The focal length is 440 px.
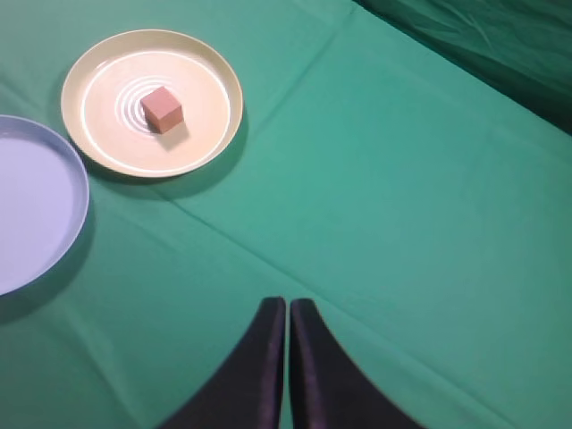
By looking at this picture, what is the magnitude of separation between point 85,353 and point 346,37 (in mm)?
465

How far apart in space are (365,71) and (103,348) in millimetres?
423

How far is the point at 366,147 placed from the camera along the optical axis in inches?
20.08

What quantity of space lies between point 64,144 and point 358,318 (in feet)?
1.105

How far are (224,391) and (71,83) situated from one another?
482mm

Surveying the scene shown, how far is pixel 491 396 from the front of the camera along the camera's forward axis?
1.362 ft

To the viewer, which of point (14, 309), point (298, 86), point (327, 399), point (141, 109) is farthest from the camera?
point (298, 86)

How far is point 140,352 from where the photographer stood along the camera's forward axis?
0.397 m

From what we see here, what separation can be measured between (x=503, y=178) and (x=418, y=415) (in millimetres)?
279

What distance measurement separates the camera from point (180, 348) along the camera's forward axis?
40.3 cm

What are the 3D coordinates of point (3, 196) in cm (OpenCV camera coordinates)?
(-27.3, -0.2, 42.4)

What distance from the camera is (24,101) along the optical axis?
476mm

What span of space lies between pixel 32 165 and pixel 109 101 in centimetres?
10.4

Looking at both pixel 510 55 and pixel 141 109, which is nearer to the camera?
pixel 141 109

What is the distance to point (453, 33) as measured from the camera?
57.0 cm

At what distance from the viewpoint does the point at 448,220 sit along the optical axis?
484 mm

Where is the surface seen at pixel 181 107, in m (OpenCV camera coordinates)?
(-0.119, -0.101, 0.492)

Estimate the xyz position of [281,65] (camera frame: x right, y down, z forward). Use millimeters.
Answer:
(-9, -163, 541)

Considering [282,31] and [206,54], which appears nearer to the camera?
[206,54]

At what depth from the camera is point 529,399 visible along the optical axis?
417mm

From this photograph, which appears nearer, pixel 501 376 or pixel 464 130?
pixel 501 376

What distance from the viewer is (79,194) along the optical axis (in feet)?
1.412

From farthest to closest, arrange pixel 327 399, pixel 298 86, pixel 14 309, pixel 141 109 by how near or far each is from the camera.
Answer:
pixel 298 86 → pixel 141 109 → pixel 14 309 → pixel 327 399
